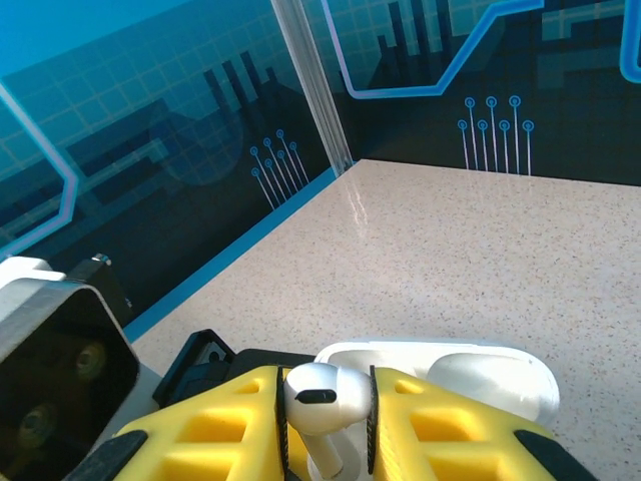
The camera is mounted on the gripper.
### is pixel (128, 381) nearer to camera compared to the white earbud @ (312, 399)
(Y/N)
N.

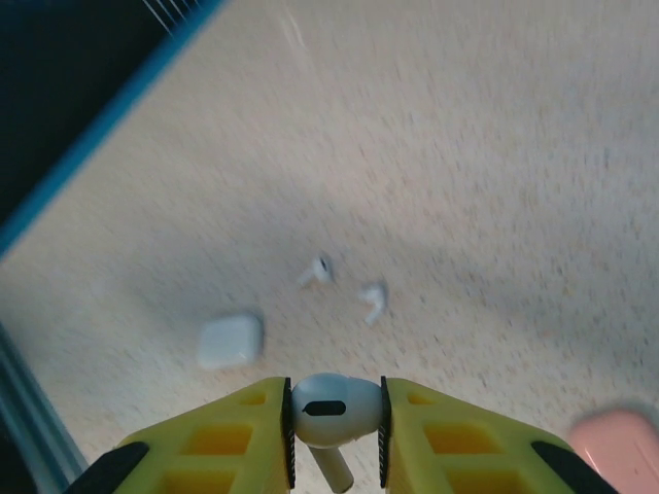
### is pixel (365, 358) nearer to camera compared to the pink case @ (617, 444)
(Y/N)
N.

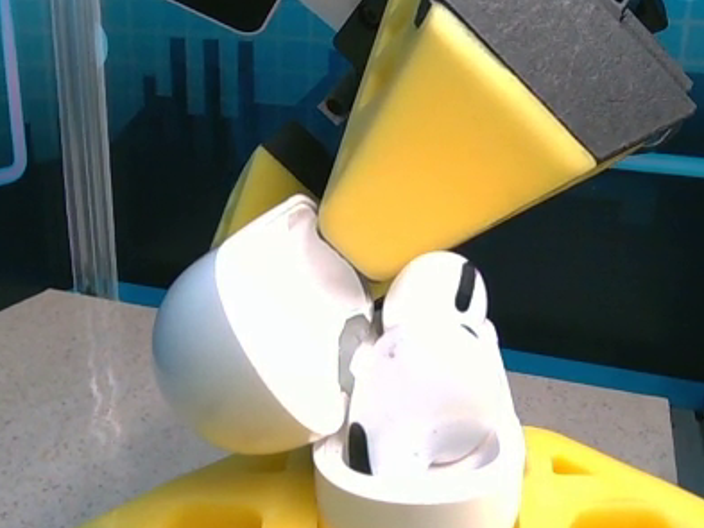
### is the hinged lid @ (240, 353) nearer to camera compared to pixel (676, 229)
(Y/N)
Y.

